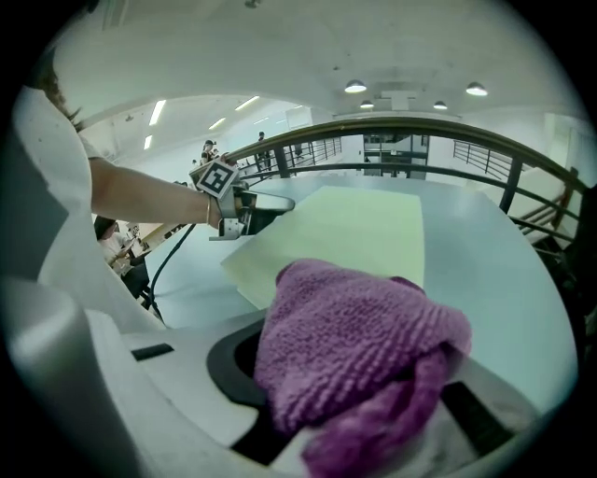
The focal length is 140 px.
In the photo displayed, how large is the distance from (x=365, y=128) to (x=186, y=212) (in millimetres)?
792

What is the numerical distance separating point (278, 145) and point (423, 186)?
842 millimetres

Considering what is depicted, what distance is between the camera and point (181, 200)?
21.3 centimetres

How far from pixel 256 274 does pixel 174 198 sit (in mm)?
213

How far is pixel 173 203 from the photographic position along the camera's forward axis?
206 millimetres

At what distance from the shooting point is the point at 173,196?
7.96 inches

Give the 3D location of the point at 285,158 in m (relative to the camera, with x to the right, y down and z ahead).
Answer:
(-0.081, -0.545, 0.908)

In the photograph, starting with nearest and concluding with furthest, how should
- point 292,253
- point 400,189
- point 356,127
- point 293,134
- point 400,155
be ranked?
1. point 292,253
2. point 400,189
3. point 356,127
4. point 293,134
5. point 400,155

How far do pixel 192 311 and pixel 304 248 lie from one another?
0.774 ft

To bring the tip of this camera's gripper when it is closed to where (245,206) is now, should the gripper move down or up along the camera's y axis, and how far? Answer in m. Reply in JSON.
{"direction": "up", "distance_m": 0.112}

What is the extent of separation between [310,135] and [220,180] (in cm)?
69.5

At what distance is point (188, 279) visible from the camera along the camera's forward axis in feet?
0.905

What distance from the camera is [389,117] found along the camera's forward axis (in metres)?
0.464

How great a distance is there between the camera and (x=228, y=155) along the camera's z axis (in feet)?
3.497

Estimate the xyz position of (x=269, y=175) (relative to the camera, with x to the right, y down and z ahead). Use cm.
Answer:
(-22.1, -47.6, 103.4)

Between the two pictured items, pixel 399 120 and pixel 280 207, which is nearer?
pixel 280 207

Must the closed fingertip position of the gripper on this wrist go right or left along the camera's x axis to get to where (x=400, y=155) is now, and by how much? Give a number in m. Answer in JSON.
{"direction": "right", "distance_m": 4.566}

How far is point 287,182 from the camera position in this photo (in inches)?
29.83

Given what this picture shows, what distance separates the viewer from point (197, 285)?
0.258 m

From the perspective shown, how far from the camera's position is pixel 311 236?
0.666ft

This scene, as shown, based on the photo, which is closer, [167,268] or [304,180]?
[167,268]

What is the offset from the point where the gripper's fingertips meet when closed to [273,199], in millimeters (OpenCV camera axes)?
(-40, -125, 162)

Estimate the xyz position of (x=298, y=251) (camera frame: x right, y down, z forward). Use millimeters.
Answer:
(1, 20, 185)

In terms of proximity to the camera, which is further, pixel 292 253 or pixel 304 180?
pixel 304 180

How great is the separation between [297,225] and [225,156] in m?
1.270

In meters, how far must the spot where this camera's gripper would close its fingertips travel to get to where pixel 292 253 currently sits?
0.083

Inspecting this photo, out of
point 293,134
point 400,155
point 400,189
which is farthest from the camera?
point 400,155
